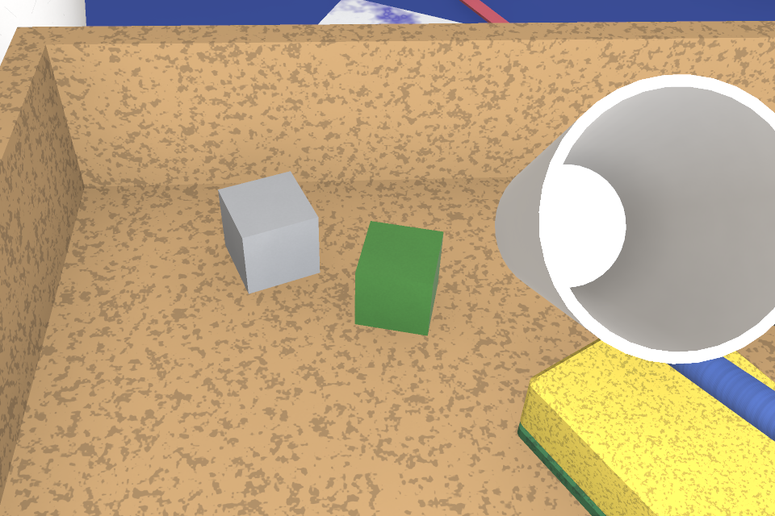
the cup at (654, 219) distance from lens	29.4 cm
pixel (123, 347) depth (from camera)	32.2 cm
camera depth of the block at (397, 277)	31.3 cm
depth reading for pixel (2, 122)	29.9 cm
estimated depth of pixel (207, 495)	28.0 cm
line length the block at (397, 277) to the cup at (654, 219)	9.2 cm
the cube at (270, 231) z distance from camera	32.6 cm
